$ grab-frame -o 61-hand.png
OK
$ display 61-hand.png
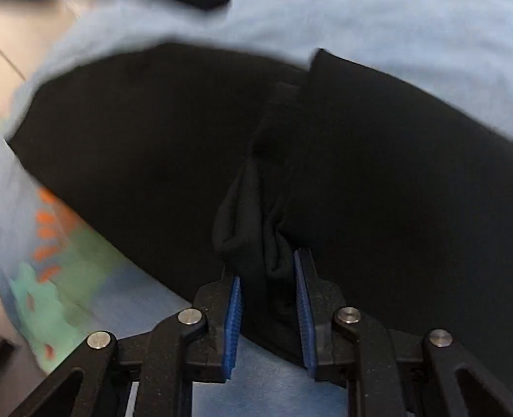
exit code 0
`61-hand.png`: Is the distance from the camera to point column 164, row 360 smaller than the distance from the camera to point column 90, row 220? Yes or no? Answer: Yes
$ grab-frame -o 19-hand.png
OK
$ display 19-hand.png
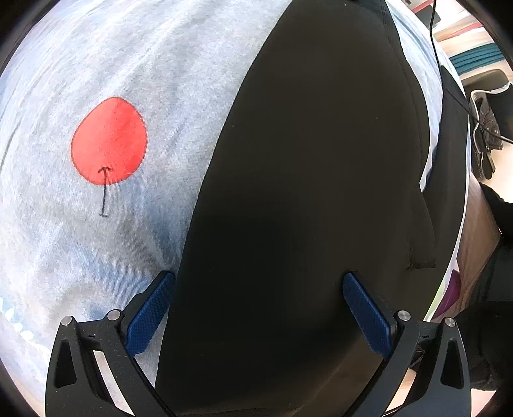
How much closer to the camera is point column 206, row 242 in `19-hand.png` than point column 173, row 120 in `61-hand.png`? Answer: 0.106 m
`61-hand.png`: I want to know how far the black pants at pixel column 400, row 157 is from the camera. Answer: Approx. 0.130 m
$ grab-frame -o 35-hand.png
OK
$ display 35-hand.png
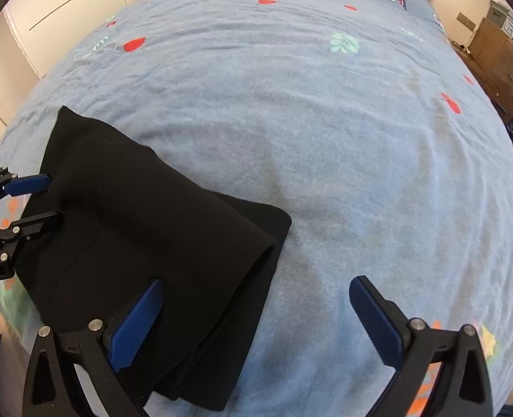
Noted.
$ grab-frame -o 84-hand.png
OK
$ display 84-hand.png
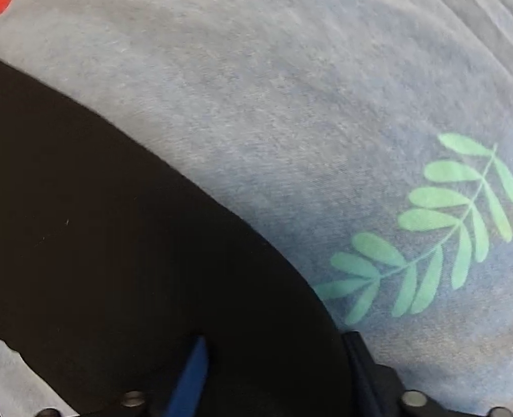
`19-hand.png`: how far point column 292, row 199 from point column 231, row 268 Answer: Approx. 0.047 m
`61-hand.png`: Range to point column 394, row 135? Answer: Approx. 0.132 m
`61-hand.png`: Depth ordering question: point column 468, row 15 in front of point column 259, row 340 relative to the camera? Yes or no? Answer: No
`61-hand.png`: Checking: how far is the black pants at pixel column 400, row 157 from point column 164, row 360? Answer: Approx. 0.127 m
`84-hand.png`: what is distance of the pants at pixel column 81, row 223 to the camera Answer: Approx. 0.107 m
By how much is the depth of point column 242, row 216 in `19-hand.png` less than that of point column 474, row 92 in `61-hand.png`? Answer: 0.046 m
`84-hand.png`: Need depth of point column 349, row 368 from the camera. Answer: Approx. 0.086 m
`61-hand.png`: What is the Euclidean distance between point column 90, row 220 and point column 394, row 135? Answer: Approx. 0.209 m
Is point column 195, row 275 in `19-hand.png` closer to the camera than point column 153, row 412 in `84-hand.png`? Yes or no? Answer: No
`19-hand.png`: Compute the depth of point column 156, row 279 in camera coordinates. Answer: Approx. 0.098 m
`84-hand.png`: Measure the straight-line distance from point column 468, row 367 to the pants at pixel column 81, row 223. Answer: Approx. 0.163 m
